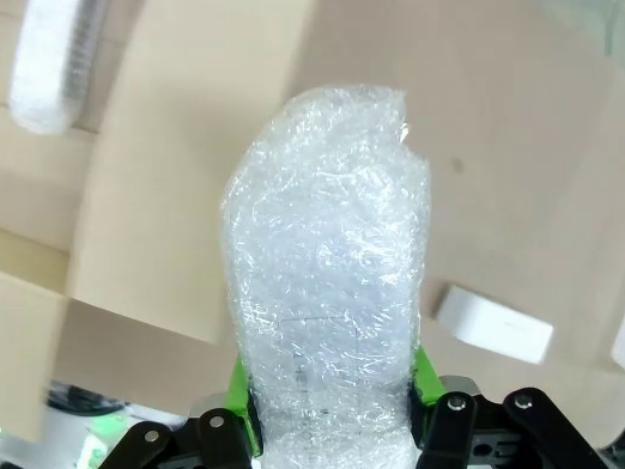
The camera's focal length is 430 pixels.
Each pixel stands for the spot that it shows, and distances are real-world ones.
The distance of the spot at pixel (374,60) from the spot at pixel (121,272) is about twelve inches.
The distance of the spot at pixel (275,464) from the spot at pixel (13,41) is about eighteen inches.
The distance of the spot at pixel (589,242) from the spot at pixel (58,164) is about twenty-six inches.
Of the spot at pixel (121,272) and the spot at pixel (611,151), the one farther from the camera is the spot at pixel (611,151).
